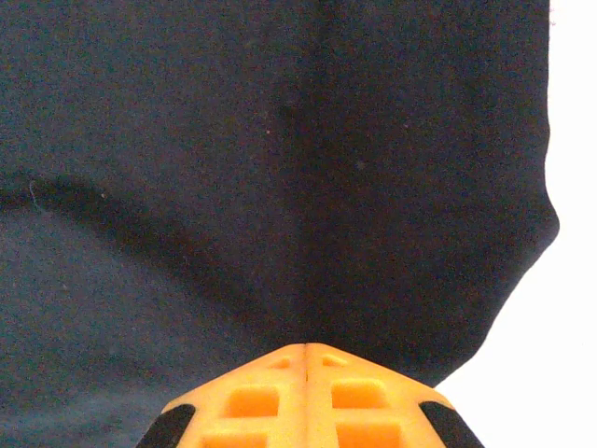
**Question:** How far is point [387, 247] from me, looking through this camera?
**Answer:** 137 mm

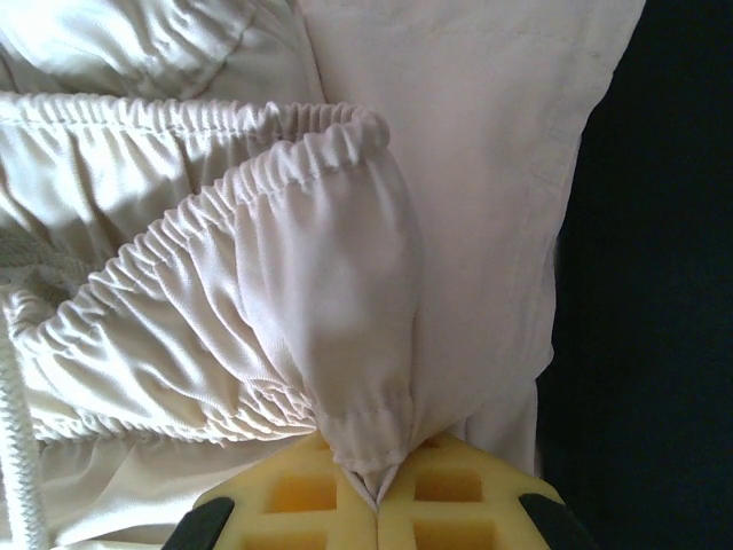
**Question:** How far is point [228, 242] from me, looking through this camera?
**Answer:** 88 mm

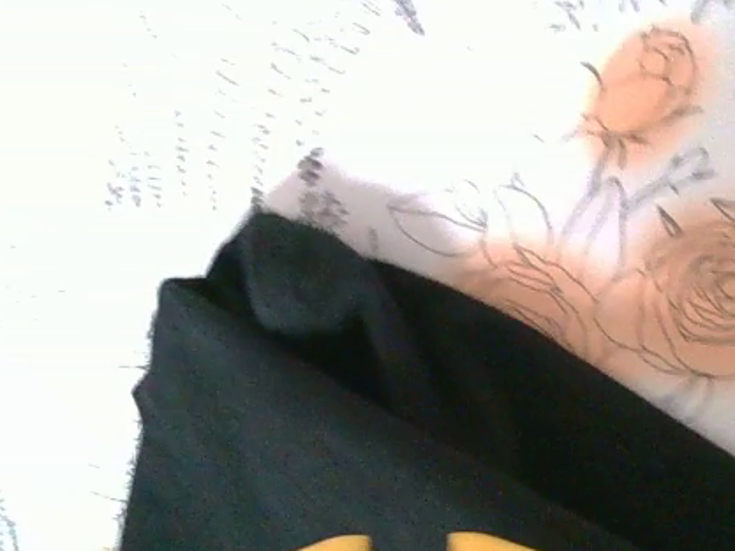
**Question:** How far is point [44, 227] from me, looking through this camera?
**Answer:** 269 mm

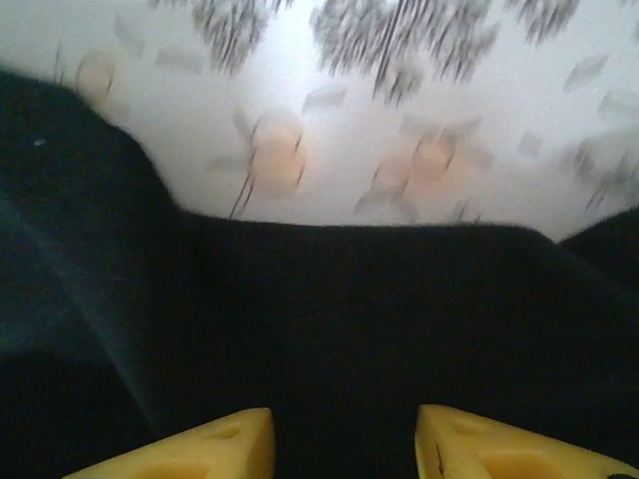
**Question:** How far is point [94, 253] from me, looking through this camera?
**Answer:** 92 mm

